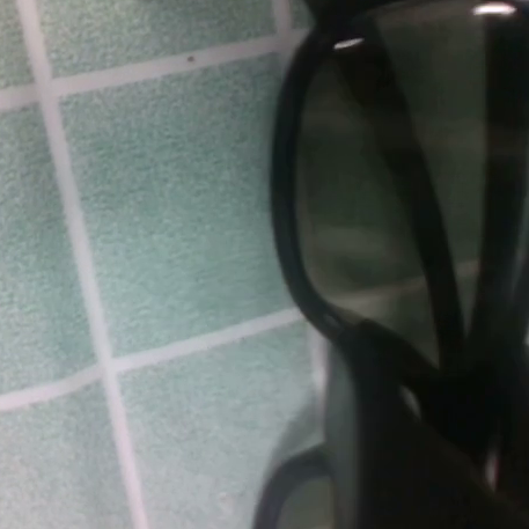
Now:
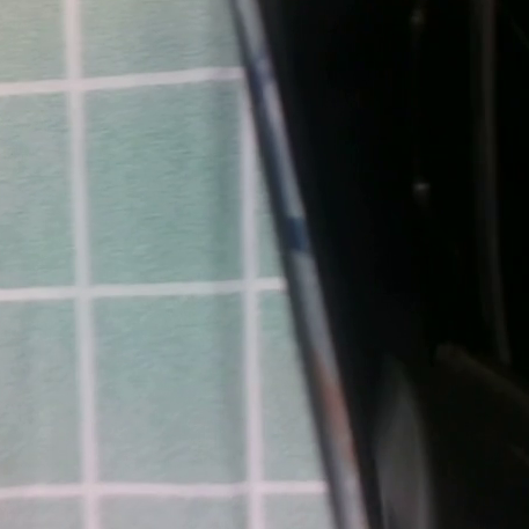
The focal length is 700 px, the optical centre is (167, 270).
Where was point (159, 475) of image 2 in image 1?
out of view
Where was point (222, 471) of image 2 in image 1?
out of view
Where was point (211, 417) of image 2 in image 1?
out of view
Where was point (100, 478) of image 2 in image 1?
out of view
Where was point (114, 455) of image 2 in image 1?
out of view
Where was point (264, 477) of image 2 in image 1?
out of view
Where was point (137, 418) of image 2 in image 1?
out of view
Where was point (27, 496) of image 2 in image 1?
out of view
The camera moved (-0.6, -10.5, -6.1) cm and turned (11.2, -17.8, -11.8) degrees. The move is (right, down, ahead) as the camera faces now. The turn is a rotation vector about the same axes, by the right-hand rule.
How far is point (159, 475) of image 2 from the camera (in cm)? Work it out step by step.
Same point in image 1: out of view, so can't triangulate
Depth ≈ 16.9 cm
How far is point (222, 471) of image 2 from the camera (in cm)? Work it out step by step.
Same point in image 1: out of view, so can't triangulate
Depth ≈ 16.8 cm
